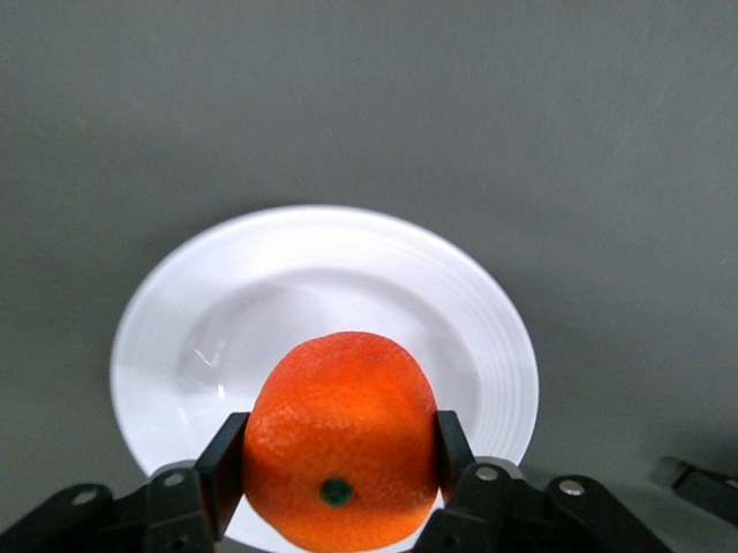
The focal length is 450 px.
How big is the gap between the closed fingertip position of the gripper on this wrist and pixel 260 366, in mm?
101

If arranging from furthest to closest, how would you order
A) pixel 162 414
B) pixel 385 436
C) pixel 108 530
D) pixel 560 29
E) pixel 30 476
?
pixel 30 476, pixel 162 414, pixel 560 29, pixel 385 436, pixel 108 530

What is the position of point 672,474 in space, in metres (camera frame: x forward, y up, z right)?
(0.297, -0.129, 0.201)

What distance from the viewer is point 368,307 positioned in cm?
23.6

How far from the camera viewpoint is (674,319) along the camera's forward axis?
0.25 metres

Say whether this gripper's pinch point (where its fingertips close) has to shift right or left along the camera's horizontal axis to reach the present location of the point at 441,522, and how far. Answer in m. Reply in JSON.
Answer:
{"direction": "right", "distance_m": 0.024}

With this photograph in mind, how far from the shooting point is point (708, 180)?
0.23m

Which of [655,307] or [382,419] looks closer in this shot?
[382,419]

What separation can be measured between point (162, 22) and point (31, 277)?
15.5 cm

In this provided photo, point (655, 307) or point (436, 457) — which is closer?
point (436, 457)

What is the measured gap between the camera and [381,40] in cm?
20.3

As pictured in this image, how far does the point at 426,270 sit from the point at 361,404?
0.10m

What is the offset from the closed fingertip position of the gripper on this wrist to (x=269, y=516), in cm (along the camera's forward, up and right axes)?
(-3.2, -0.8, -2.0)

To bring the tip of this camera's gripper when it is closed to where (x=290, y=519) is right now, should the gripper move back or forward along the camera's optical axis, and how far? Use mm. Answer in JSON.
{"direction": "back", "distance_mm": 36}

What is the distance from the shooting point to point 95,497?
0.10 metres

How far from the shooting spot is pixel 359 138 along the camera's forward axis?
21.8 centimetres

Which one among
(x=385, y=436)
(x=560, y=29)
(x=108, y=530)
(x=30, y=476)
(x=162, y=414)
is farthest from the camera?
(x=30, y=476)

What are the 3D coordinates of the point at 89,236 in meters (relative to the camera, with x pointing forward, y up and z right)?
(0.237, 0.024, -0.151)

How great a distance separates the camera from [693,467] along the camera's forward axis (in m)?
0.29

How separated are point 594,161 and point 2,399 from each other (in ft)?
1.21

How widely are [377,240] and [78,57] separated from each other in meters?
0.16

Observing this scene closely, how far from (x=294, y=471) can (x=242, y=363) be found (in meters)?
0.14

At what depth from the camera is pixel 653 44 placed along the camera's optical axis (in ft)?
0.67

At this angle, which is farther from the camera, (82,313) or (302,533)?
(82,313)

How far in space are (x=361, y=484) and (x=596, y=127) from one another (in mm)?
196

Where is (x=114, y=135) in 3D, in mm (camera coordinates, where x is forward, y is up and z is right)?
(218, 72, -127)

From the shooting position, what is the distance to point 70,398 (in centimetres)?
27.4
